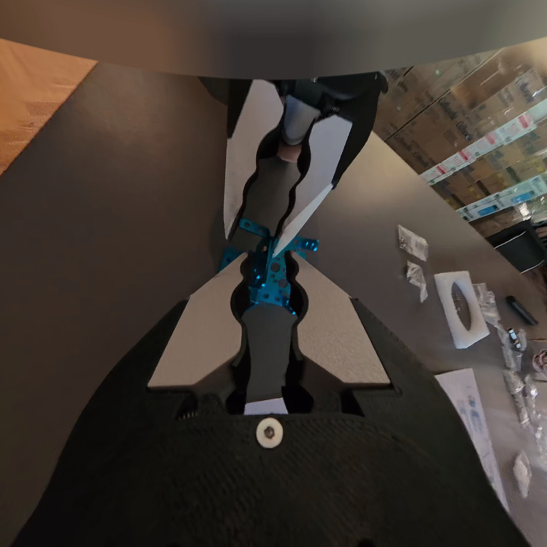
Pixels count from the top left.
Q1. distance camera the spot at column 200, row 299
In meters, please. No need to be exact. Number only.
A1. 0.09

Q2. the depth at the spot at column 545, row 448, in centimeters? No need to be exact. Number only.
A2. 43

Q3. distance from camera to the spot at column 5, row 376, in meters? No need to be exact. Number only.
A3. 0.11

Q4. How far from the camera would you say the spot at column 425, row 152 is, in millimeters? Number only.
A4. 2592

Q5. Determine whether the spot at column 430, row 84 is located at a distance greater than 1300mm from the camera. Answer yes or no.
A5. Yes.

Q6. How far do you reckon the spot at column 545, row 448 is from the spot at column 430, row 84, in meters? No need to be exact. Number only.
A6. 2.71

